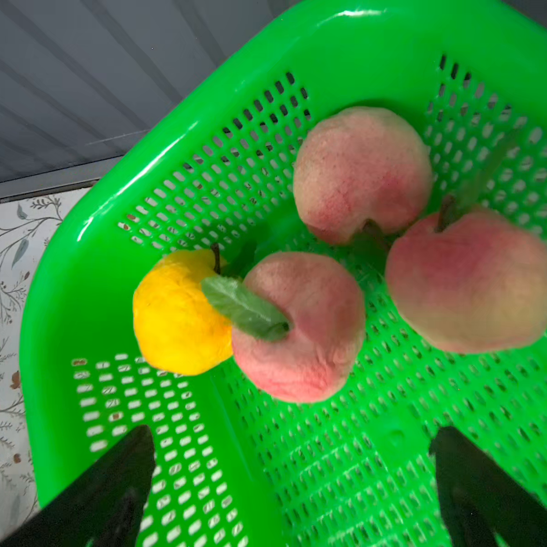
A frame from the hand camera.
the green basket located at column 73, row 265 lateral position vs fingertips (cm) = 11.8 left
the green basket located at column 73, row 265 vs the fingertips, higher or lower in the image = higher
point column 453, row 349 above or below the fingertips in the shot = above
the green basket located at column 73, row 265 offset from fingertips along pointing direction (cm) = 8.0
